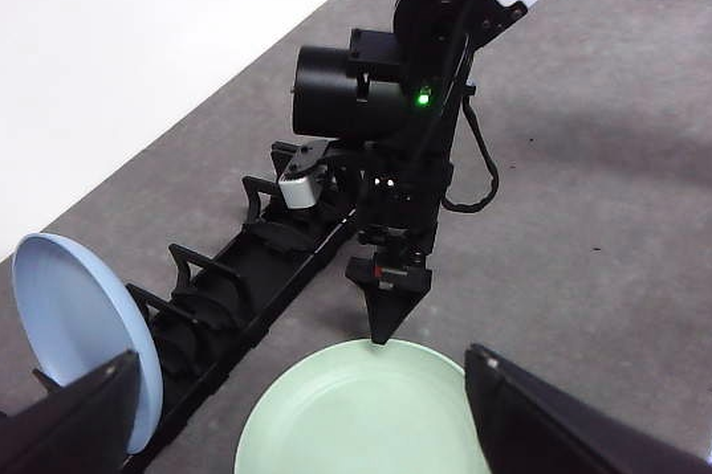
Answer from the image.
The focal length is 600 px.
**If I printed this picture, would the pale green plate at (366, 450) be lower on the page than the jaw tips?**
Yes.

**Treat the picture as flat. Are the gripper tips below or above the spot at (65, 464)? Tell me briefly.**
In the picture, the gripper tips are above the spot at (65, 464).

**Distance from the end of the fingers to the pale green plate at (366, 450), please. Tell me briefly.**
Estimated at 0.364 metres.

